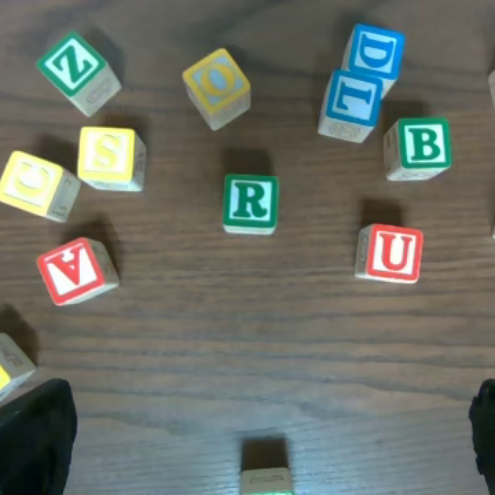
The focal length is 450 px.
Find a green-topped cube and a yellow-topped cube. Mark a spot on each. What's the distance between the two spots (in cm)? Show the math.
Green-topped cube: at (249, 190), depth ≈ 25.0 cm
Yellow-topped cube: at (39, 187), depth ≈ 24.4 cm
Difference in the image plane ≈ 11.5 cm
Depth difference = 25.0 - 24.4 = 0.6 cm
Straight-line distance = √(difference in the image plane² + depth difference²) = √(11.5² + 0.6²) = 11.5 cm
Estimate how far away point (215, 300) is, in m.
0.274
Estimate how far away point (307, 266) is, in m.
0.279
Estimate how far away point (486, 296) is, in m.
0.283
